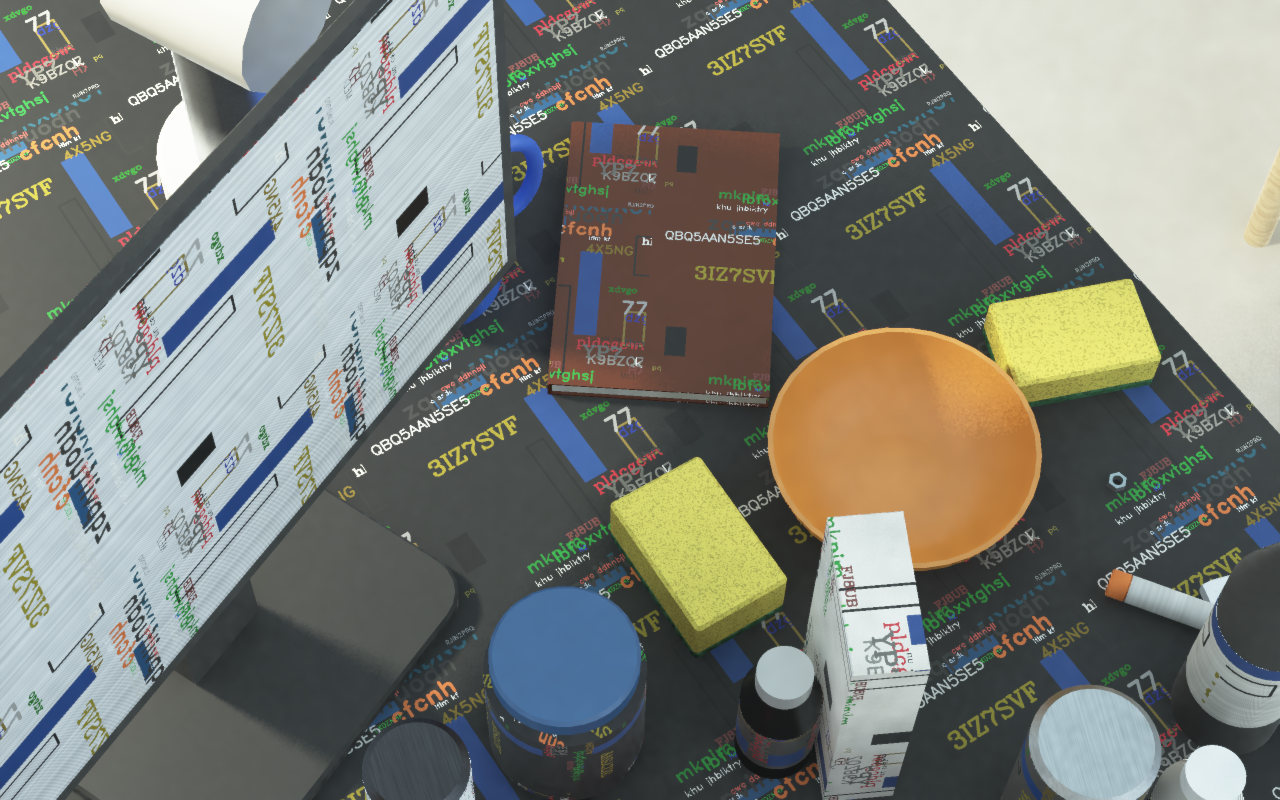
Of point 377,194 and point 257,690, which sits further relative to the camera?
point 257,690

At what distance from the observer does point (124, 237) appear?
149.3 centimetres

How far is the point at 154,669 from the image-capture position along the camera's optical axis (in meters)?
1.248

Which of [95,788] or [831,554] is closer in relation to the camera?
[831,554]

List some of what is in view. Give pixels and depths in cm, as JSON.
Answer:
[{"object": "jar", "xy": [565, 693], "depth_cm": 123.5}, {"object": "bottle", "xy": [778, 713], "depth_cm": 126.0}]

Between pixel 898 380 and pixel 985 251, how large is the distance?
0.398 feet

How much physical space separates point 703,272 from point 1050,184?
232 millimetres

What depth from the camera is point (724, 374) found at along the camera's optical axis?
143.7cm

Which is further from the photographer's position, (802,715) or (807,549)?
(807,549)

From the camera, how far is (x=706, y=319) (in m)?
1.456

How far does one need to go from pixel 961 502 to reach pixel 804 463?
9.3 centimetres

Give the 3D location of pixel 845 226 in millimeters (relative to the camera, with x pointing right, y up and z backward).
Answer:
(127, 107, -1505)

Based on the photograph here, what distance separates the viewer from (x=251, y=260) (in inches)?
43.42

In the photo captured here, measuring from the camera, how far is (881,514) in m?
1.212

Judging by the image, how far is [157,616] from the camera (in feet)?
3.991

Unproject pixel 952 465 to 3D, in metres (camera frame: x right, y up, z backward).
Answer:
(0.182, -0.038, -1.418)

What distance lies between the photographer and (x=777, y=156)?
1.516 m

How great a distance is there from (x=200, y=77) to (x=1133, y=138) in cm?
149.1
